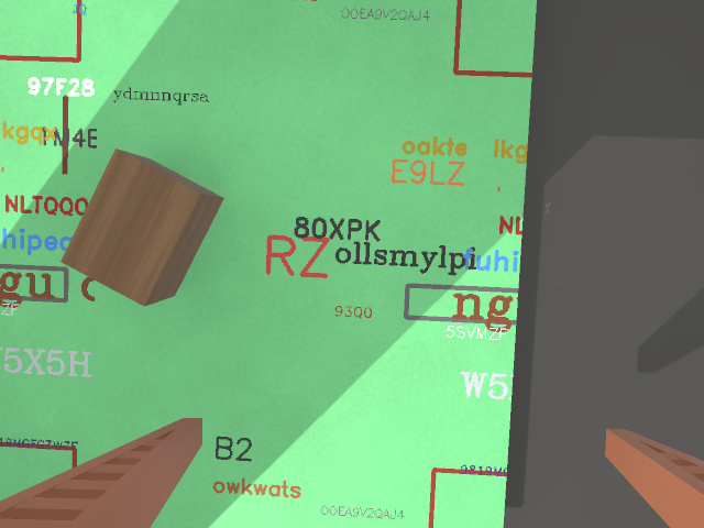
**Depth estimate for the block at 141,229, please.**
The block at 141,229 sits about 11.8 cm away.

**What's the spatial distance between the block at 141,229 and point 127,54?**
Approximately 4.6 cm.

**How far is the book at 300,263 from where the picture was taken?**
Roughly 13.5 cm.

**What's the distance from my viewpoint to point 303,499?**
The camera is 13.9 cm from point 303,499.

**Tell me how far into the scene point 283,341 sits, measured from the camera.**
I'd say 13.7 cm.

**Give me the range from the camera to point 558,207.**
That's 14.2 cm.

